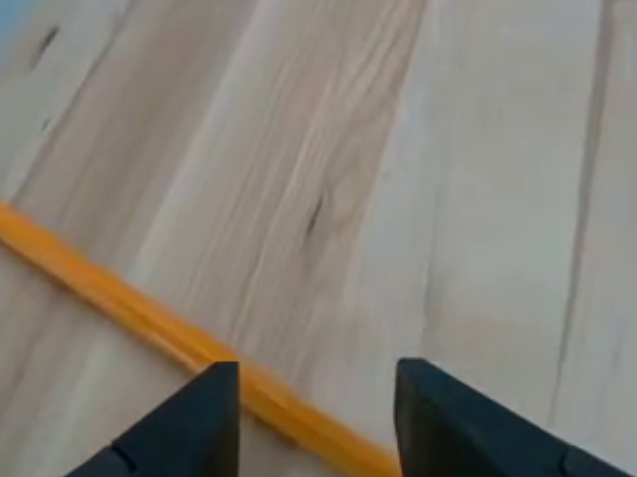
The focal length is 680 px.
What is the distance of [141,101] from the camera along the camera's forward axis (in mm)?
168

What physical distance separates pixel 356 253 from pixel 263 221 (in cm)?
2.1

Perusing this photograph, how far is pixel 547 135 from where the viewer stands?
16.5 centimetres

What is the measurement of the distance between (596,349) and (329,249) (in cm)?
5.6

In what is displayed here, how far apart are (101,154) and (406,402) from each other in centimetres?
9.9

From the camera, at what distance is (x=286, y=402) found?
12.4 centimetres

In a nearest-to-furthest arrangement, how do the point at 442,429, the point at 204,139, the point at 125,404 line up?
the point at 442,429
the point at 125,404
the point at 204,139

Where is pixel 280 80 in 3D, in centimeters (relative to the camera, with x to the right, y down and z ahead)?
(-1.0, -3.9, 17.3)

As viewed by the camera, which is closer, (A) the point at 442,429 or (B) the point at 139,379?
(A) the point at 442,429

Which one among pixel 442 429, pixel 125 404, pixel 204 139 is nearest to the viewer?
pixel 442 429

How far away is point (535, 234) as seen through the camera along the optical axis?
15.0 cm

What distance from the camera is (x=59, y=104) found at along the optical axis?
0.167 m

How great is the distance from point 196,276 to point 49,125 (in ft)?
0.190

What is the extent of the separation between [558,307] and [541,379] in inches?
0.64

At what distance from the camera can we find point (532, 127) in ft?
0.546

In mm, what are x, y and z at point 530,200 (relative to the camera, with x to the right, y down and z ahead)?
(46, -8, 155)

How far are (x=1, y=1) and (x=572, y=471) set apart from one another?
6.53 inches

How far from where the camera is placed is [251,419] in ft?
0.412

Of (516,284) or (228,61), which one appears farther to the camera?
(228,61)

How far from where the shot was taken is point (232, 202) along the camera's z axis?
0.152 metres

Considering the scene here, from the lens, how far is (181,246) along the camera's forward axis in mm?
146

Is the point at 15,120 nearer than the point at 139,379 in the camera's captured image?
No

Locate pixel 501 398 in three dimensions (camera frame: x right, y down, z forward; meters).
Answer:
(0.034, 0.030, 0.130)
